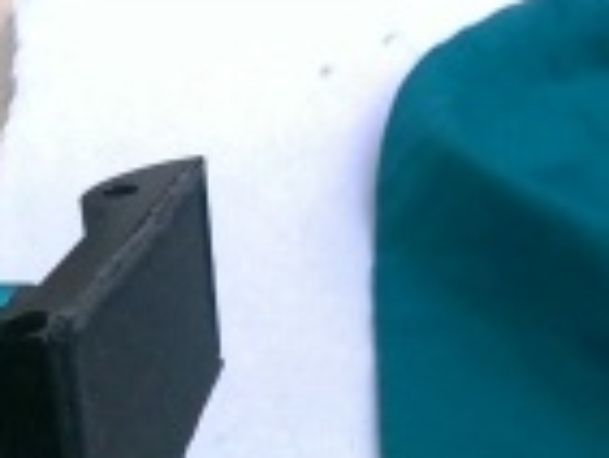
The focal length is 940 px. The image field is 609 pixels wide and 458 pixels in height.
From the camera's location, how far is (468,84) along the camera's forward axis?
28.1cm

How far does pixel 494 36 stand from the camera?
0.992ft

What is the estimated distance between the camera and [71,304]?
78 mm

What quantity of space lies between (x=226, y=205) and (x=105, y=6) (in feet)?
0.50

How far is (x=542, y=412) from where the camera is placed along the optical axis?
0.17 metres

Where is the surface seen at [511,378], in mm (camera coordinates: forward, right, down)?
(184, 42, 30)

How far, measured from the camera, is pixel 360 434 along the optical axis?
177 millimetres

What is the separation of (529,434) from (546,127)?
0.12m

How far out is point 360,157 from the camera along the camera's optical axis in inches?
10.29

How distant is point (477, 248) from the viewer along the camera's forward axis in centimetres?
20.9

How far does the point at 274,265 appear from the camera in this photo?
0.22 m

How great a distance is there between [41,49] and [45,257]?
0.13 m

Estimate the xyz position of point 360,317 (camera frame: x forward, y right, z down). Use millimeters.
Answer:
(204, 13, 19)

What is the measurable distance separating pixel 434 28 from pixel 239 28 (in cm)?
7.0

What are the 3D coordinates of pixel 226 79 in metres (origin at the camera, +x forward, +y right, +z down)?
(0.308, -0.024, -0.048)

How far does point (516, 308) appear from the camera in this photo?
196 millimetres

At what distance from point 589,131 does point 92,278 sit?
21.2cm
